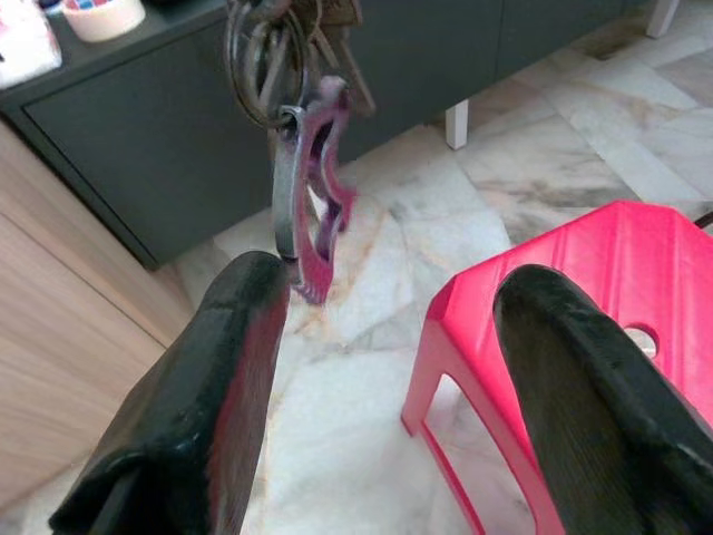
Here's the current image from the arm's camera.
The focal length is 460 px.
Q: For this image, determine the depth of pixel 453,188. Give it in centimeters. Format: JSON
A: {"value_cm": 110.7}
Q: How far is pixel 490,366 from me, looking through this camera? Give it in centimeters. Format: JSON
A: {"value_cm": 37.9}
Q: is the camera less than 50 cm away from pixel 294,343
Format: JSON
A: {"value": false}
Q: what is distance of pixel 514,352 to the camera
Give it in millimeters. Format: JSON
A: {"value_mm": 94}
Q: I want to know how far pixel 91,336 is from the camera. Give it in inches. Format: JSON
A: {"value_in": 23.5}
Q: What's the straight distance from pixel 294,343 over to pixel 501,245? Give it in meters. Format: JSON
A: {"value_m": 0.492}
